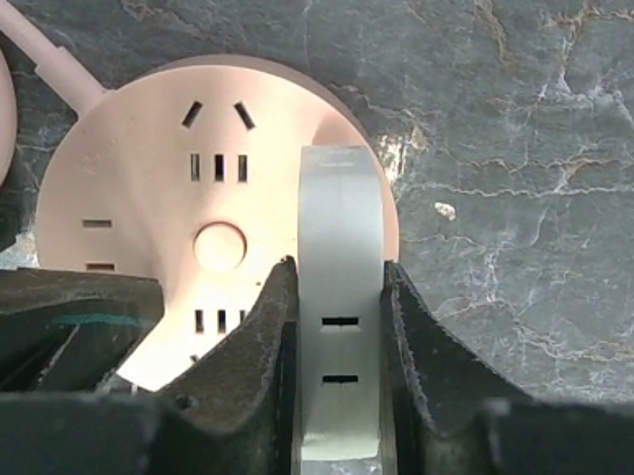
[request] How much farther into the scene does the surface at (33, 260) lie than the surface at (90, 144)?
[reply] 4.2 cm
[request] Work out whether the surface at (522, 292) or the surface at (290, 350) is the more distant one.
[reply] the surface at (522, 292)
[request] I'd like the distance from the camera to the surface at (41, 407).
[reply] 4.1 cm
